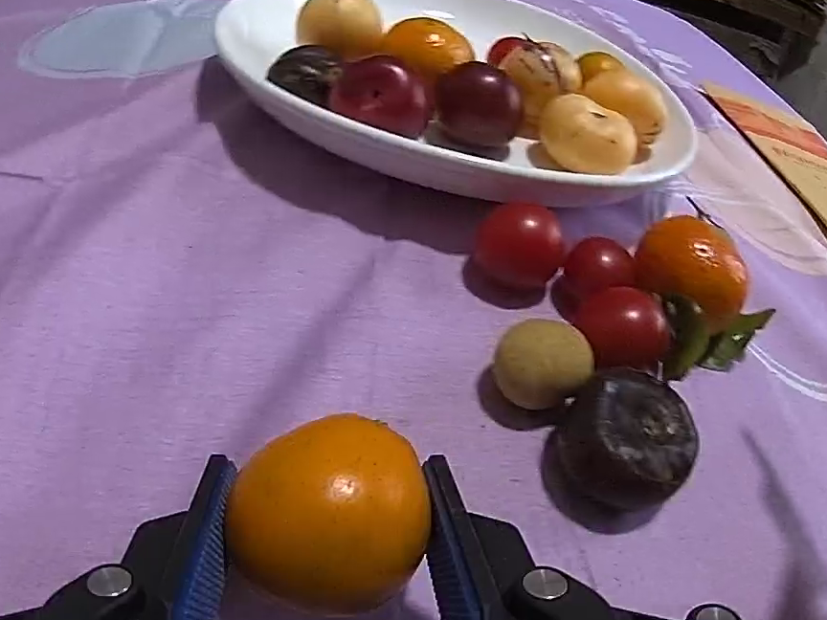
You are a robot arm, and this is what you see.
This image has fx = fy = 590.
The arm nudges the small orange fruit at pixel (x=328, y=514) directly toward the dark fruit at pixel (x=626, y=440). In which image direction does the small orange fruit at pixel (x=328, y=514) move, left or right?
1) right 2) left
1)
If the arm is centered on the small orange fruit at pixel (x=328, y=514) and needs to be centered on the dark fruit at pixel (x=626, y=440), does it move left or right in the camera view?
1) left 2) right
2)
